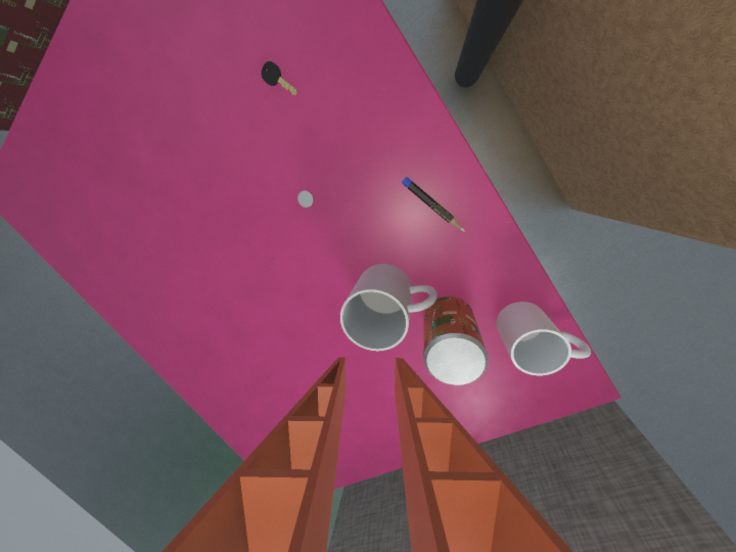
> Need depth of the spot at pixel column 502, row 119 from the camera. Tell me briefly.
Maybe 1.034 metres.
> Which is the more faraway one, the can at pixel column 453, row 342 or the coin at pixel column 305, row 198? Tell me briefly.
The coin is farther.
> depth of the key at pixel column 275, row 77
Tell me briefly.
0.352 metres or so.
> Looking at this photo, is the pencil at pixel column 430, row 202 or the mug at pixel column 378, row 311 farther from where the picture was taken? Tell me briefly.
The mug, by depth.
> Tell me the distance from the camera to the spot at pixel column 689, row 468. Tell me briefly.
Its depth is about 1.390 metres.
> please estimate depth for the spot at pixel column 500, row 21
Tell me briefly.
I'd estimate 0.580 metres.
